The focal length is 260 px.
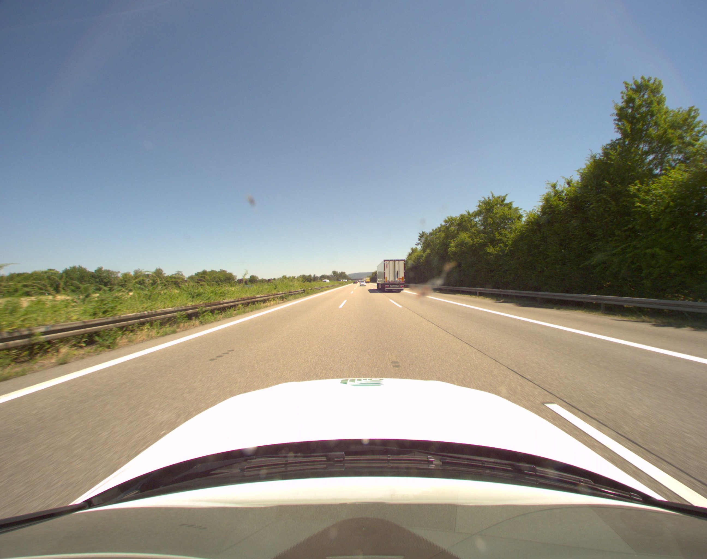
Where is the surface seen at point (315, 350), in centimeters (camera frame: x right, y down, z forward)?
(-96, 161, 597)

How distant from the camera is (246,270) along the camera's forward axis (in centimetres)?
1682

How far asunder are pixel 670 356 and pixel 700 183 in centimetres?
1045

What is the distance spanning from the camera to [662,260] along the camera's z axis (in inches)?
421

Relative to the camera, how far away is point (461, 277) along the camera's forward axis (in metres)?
32.4

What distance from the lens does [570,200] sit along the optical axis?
49.7ft

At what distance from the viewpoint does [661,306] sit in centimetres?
895

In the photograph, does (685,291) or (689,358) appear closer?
(689,358)

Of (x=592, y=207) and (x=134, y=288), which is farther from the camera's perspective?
(x=592, y=207)

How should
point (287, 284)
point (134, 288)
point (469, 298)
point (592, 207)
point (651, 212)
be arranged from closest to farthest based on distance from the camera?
point (134, 288)
point (651, 212)
point (592, 207)
point (469, 298)
point (287, 284)

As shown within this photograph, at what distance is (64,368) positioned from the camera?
15.9 feet

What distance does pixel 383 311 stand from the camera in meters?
13.0

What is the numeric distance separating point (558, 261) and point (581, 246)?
1.84 meters

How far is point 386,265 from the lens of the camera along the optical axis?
31235mm

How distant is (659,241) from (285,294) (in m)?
21.5

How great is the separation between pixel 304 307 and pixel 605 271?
15.8m

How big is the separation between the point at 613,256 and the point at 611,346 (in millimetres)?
9784

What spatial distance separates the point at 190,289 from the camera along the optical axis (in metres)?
11.5

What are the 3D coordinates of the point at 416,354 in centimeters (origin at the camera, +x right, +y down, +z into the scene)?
(119, 154, 540)

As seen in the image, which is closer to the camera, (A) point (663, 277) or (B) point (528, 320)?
(B) point (528, 320)

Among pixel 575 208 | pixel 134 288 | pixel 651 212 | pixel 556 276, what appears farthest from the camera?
pixel 556 276

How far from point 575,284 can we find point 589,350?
12154 millimetres

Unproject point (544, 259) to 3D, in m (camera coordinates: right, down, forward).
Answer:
(12.34, -1.21, 17.60)
